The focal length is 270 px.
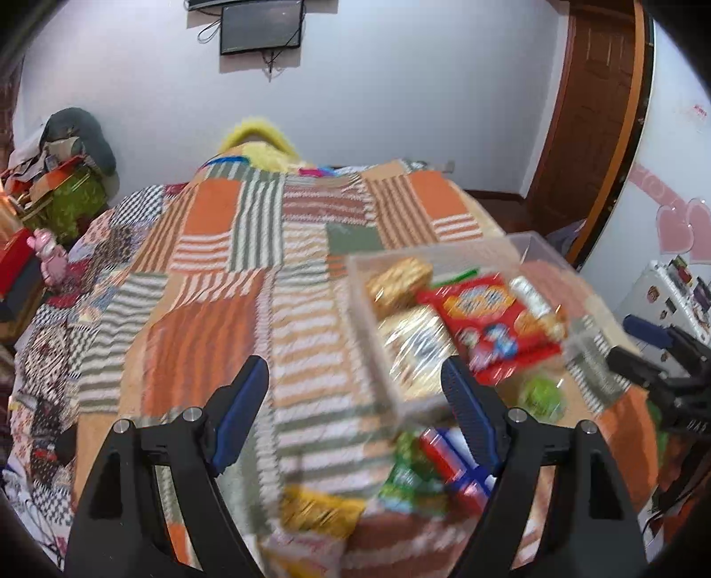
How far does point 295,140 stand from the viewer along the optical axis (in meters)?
1.323

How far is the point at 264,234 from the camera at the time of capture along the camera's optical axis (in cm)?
49.7

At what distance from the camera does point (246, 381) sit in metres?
0.088

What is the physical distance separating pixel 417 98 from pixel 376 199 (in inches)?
46.57

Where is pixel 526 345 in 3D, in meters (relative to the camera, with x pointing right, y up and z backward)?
(0.122, -0.041, -0.166)

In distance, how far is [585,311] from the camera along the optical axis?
280 millimetres

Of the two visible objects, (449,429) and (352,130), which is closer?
(449,429)

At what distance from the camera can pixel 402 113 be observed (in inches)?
53.46

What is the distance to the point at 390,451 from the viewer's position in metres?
0.196

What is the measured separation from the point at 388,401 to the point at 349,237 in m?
0.369

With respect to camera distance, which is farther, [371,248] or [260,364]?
[371,248]

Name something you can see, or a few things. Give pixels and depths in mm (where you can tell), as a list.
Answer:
- yellow packet [317, 511]: 151 mm
- white cabinet [666, 294]
- green packet [411, 476]: 163 mm
- striped patchwork blanket [213, 267]: 455 mm

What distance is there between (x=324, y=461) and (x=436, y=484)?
3.66 inches

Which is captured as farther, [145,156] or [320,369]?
[145,156]

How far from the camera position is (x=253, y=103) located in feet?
3.616

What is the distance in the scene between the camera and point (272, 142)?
1275 millimetres

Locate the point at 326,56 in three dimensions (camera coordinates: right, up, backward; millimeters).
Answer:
(-150, 1178, -1017)

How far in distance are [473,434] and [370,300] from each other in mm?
165
